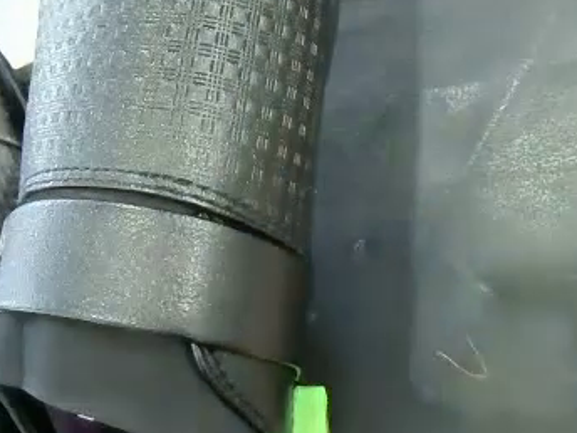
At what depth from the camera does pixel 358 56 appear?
0.701ft

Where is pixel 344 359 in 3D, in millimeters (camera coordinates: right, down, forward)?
(21, 52, 217)

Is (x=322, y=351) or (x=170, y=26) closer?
(x=170, y=26)

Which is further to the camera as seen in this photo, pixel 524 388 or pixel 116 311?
pixel 524 388

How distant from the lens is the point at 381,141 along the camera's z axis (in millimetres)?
210

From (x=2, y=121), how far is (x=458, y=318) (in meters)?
0.215

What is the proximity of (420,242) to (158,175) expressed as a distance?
0.396 ft

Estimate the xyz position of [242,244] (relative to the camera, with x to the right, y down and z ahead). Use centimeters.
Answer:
(-0.8, 0.5, 10.9)

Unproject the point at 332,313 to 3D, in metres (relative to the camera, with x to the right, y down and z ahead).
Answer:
(0.016, 0.035, 0.219)

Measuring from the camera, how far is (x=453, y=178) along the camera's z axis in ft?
0.653

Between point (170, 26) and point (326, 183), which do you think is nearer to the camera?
point (170, 26)

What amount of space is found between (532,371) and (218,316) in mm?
129

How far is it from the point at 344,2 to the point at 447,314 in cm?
11.8

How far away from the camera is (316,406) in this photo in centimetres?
13.4

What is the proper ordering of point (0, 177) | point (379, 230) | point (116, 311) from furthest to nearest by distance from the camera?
1. point (0, 177)
2. point (379, 230)
3. point (116, 311)

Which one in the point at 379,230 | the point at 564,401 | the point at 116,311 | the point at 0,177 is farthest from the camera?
the point at 0,177

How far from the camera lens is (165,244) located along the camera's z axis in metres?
0.102

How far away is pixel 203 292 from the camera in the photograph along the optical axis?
4.07 inches

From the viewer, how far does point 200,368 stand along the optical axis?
0.102 metres

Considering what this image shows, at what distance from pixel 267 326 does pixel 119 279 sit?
2.9 cm

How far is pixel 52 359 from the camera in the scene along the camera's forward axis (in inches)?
3.83

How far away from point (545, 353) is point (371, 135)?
0.314 feet

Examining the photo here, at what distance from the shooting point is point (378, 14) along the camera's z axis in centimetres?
21.0
